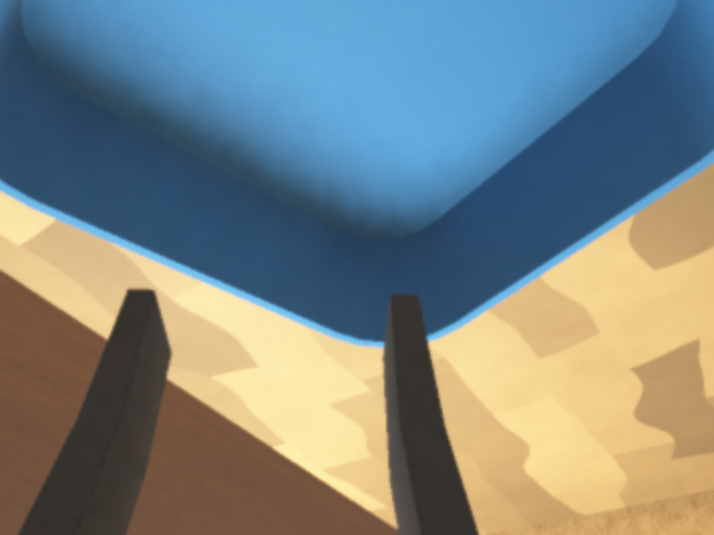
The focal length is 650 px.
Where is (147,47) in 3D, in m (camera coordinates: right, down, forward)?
(-0.074, -0.078, 0.222)

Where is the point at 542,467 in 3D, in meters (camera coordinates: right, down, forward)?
(0.135, 0.146, 0.500)

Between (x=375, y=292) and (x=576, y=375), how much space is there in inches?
7.10

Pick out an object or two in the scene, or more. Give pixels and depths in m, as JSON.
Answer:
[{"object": "bin", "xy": [348, 63], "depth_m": 0.230}]

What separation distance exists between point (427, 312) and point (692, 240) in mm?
139

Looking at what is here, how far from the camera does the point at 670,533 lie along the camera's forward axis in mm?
550

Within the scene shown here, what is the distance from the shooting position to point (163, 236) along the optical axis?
0.745ft

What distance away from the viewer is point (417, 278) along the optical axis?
282mm

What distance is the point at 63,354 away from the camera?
5.387 ft

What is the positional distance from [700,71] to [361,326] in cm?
14.8

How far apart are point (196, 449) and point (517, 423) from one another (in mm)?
1789

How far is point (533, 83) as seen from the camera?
240 mm

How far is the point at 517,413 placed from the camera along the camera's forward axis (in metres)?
0.437

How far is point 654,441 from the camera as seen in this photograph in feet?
1.545

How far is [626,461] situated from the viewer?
49.5 cm
